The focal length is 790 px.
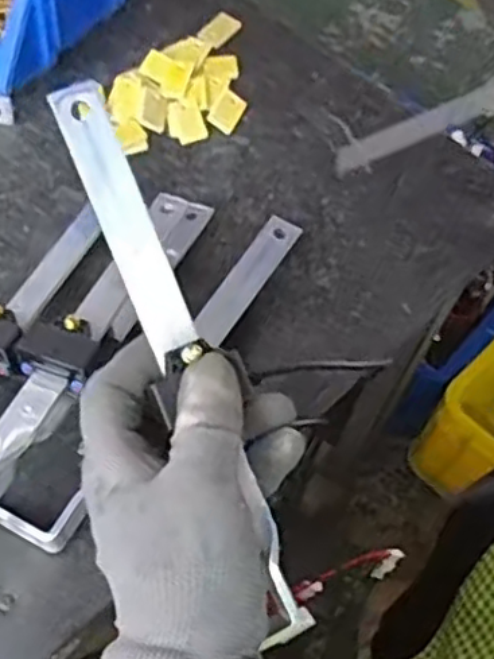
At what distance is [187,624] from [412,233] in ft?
1.111

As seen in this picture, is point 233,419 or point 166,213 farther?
point 166,213

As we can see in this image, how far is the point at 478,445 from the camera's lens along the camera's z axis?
43.98 inches

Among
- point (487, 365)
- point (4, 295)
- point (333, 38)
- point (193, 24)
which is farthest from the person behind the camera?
point (333, 38)

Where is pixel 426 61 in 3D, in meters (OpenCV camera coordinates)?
(0.364, -0.545, 1.823)

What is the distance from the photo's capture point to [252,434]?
33.3 centimetres

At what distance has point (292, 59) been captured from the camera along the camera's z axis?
24.04 inches

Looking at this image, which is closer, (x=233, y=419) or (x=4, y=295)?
(x=233, y=419)

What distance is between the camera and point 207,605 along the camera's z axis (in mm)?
263

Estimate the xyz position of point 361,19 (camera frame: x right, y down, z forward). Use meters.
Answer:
(0.238, -0.660, 1.901)

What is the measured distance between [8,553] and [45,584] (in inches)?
1.04

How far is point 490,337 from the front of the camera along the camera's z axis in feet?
4.067

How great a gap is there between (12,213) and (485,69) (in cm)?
149.6

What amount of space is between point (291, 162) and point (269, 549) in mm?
301

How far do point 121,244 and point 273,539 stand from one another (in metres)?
0.141

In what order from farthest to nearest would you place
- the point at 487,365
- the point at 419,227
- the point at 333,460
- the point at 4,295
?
the point at 487,365 > the point at 333,460 > the point at 419,227 > the point at 4,295

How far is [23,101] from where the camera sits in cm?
56.5

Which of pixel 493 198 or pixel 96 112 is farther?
pixel 493 198

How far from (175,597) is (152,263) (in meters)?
0.143

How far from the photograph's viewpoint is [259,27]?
24.47 inches

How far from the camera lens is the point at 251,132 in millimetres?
568

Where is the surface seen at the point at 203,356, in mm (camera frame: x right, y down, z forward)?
(-18, 12, 317)

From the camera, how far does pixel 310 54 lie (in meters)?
0.614
